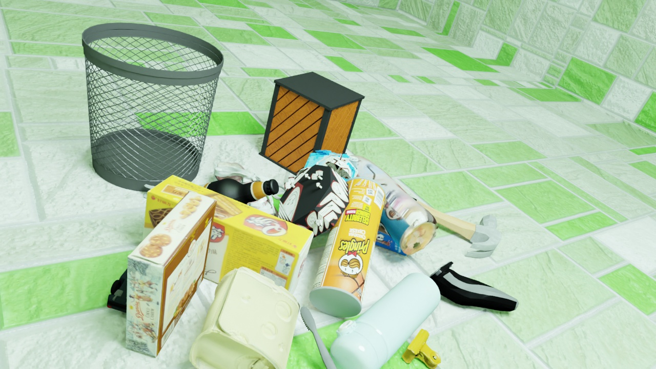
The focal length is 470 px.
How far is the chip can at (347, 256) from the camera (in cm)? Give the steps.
Edge pixels: (363, 178), (332, 316)
True size across the view ≈ 21.6 cm
Apparent size = √((363 − 332)² + (316 − 178)²) = 141 px
Distance from the camera = focal length × true size ÷ apparent size = 470 × 21.6 ÷ 141 = 72.0 cm
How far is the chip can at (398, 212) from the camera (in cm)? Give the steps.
Edge pixels: (357, 167), (434, 236)
True size across the view ≈ 18.8 cm
Apparent size = √((434 − 357)² + (236 − 167)²) = 103 px
Distance from the camera = focal length × true size ÷ apparent size = 470 × 18.8 ÷ 103 = 85.8 cm
